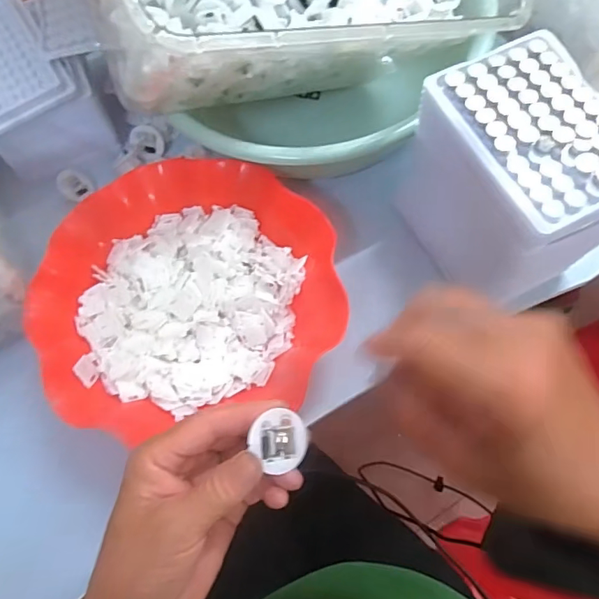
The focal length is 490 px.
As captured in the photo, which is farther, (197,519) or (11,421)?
(11,421)

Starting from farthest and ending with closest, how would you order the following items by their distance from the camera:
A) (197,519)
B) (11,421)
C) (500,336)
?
(11,421) → (197,519) → (500,336)

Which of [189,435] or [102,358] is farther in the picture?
[102,358]

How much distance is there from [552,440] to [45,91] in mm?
435

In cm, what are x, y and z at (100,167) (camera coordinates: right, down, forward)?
(-19.2, -12.8, 46.8)

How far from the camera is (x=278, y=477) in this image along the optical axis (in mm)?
255

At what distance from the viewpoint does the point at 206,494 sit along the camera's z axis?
0.786 feet

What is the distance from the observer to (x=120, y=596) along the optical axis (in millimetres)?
228

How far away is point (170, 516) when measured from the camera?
23.2cm

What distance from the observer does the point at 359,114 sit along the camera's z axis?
0.506 m

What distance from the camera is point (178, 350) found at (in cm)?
38.3

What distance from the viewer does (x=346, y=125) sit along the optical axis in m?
0.510

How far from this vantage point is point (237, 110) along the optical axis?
486mm

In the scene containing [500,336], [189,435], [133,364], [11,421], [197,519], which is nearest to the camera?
[500,336]

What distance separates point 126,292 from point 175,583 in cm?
21.6

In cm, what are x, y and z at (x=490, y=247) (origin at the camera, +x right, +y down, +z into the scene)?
(12.7, -3.5, 32.4)

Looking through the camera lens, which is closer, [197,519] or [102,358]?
[197,519]

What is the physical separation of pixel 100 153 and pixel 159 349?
0.216 meters

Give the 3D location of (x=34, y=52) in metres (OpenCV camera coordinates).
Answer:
(-0.223, -0.208, 0.409)

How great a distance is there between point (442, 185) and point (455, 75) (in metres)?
0.072

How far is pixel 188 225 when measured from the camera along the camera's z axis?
15.86 inches

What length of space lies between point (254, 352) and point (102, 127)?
257mm

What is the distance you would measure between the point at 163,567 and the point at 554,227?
26.8cm
